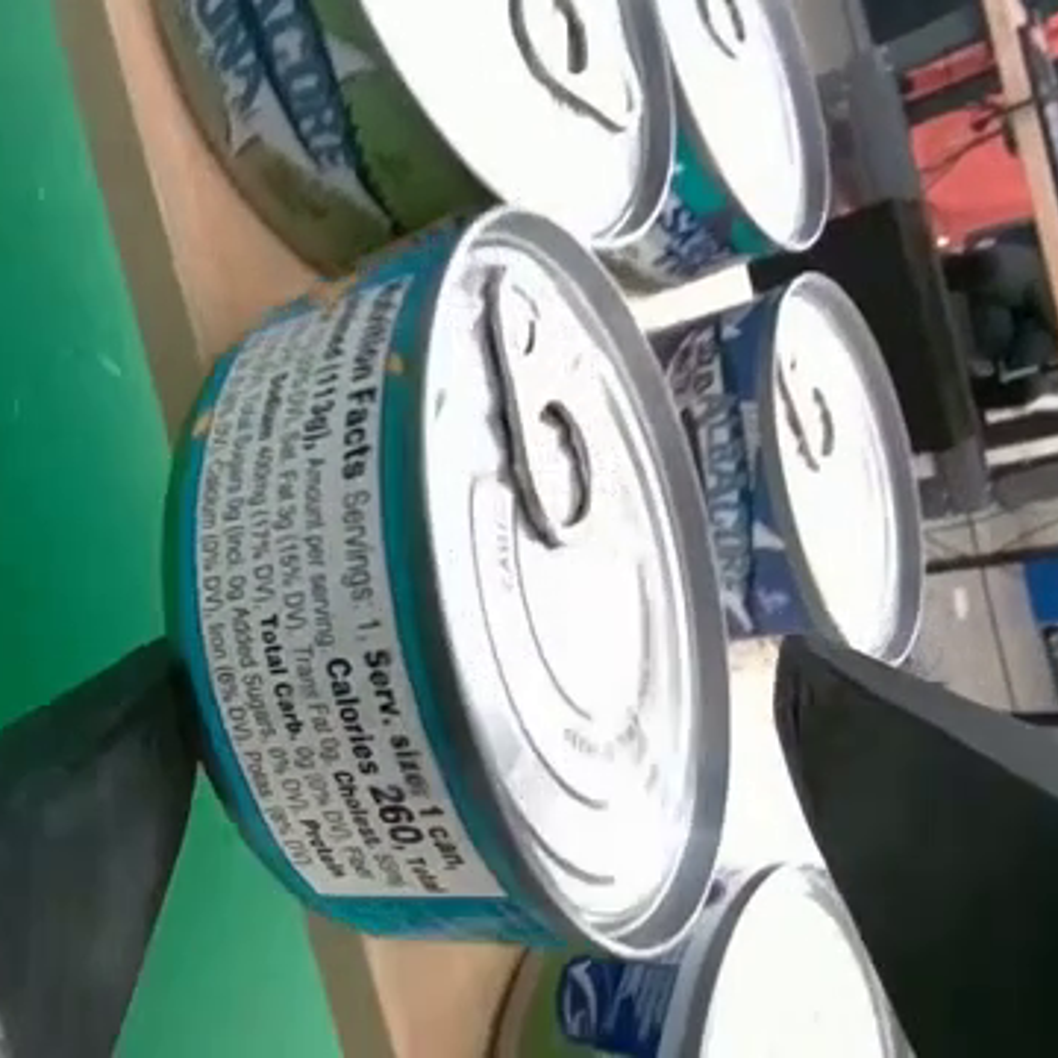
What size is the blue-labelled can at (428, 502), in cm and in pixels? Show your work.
True span ≈ 7.2 cm
Edges: (391, 252), (492, 935)
Span in the image = √((492 − 391)² + (935 − 252)²) = 690 px
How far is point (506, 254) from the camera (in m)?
0.11
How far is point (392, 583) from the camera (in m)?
0.09
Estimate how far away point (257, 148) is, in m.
0.12
